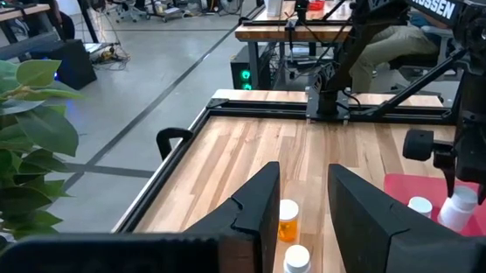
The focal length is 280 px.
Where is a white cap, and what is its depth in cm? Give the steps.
Position in the image: (298, 256)
Endpoints: (284, 259), (309, 259)
Size in pixels = 309 - 284 = 25 px
Physical size ≈ 3.6 cm
Distance = focal length * physical size / size in pixels = 280 * 3.6 / 25 = 40.3 cm
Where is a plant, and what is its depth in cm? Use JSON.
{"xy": [38, 132], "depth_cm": 16.6}
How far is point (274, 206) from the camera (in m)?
0.090
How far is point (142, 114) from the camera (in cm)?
274.1
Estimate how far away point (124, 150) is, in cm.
225.5
